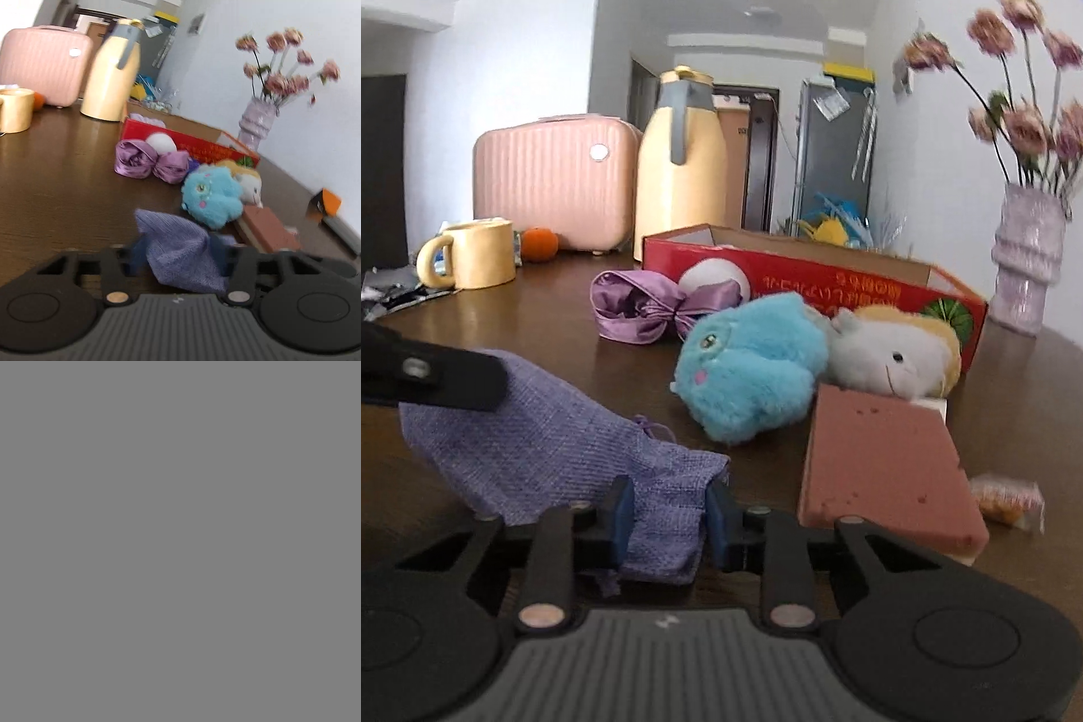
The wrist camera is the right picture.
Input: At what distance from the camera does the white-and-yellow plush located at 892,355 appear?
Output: 216 mm
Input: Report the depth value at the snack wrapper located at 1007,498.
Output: 155 mm
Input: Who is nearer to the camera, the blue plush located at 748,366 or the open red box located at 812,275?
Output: The blue plush
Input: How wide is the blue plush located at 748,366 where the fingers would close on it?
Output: 87 mm
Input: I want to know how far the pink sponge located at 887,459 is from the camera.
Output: 154 mm
